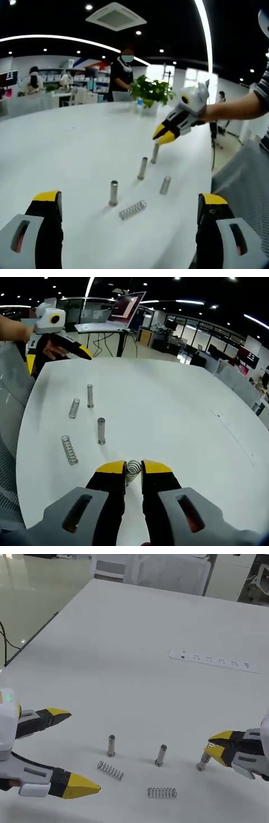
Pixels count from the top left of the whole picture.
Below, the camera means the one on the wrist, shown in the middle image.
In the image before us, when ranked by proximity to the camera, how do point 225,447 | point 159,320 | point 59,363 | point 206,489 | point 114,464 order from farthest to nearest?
point 159,320 → point 59,363 → point 225,447 → point 206,489 → point 114,464

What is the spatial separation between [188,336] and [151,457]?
591.7cm

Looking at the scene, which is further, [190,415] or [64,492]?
[190,415]

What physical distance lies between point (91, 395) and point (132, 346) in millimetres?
4036

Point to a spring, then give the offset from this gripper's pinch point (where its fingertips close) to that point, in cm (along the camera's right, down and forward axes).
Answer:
(134, 469), offset (0.1, 0.2, -0.9)

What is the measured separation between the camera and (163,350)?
13.731 ft

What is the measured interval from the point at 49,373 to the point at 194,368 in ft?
3.060

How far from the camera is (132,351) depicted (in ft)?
10.816

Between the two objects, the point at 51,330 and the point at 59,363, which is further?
the point at 59,363

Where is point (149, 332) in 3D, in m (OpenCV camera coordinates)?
(0.611, -3.067, 3.892)

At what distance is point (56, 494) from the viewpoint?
11.4 centimetres

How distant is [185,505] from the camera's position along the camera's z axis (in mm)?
46

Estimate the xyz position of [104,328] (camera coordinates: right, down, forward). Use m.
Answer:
(-0.142, -0.403, 0.464)

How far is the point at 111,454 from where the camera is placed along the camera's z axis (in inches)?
7.57

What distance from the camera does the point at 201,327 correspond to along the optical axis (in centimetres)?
368.4

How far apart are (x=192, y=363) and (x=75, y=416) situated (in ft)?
15.412

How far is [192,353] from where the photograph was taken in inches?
161.65

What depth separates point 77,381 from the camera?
34.0cm
